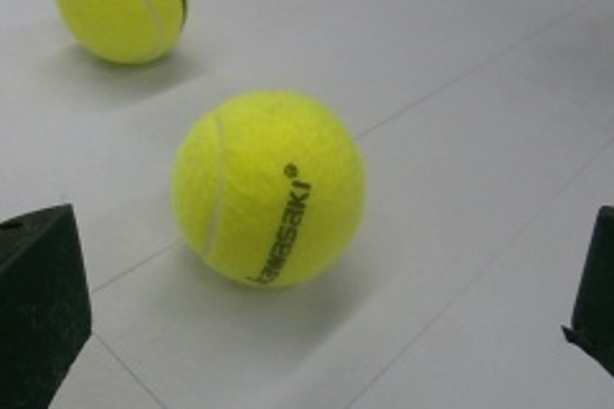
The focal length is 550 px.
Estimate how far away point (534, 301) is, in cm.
20.9
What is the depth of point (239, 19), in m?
0.342
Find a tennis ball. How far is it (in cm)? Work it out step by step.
Position in the image: (267, 168)
Edge pixels: (268, 92), (268, 285)
Span in the image = 285 - 92 = 193 px
True span ≈ 6.1 cm
Depth = focal length · true span / span in the image = 550 · 6.1 / 193 = 17.4 cm
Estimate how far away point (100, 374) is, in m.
0.160
